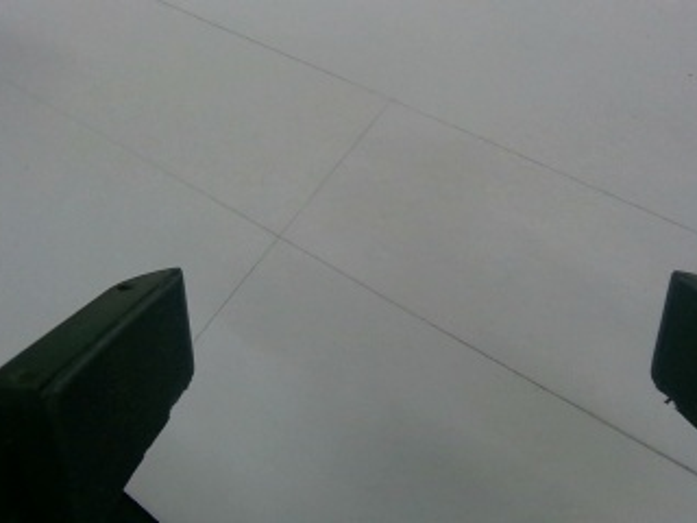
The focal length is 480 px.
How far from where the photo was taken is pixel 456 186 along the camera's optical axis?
212 mm

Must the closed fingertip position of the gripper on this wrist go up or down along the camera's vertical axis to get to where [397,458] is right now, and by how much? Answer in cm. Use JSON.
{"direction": "down", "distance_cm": 6.3}

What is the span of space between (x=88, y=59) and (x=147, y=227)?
0.125 m

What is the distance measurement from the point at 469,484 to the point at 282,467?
6.5 cm

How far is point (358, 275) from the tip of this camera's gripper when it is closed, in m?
0.087

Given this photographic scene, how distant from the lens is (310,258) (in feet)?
0.668

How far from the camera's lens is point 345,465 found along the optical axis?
0.545ft

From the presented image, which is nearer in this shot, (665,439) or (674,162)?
(665,439)

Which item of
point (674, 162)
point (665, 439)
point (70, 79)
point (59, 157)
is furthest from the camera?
point (70, 79)

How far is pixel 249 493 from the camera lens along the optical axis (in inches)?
6.51

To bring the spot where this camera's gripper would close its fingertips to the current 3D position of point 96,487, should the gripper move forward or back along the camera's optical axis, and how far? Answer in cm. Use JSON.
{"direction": "back", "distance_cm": 4.5}

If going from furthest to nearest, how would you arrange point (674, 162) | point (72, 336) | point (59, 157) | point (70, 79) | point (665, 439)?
point (70, 79), point (59, 157), point (674, 162), point (665, 439), point (72, 336)

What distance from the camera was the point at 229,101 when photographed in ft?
0.817

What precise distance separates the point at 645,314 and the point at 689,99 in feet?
0.397

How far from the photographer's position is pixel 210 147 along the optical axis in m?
0.236

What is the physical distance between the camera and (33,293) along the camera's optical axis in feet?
0.688

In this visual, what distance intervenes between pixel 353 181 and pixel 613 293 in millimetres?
120

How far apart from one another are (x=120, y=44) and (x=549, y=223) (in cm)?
25.4

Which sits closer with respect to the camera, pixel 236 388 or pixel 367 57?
pixel 236 388

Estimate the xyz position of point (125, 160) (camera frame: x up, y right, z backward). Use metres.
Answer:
(0.050, -0.109, -0.238)

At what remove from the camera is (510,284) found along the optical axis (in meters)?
0.189

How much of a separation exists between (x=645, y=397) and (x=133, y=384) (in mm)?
169

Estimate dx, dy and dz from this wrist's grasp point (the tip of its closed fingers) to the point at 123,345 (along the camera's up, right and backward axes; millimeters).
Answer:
(-6, -49, 39)

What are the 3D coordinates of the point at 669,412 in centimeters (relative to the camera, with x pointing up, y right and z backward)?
(-5.4, 11.4, -16.1)

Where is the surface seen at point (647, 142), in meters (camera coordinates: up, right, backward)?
(0.056, 0.140, -0.212)

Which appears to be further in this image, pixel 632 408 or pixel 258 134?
pixel 258 134

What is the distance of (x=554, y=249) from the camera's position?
19.3cm
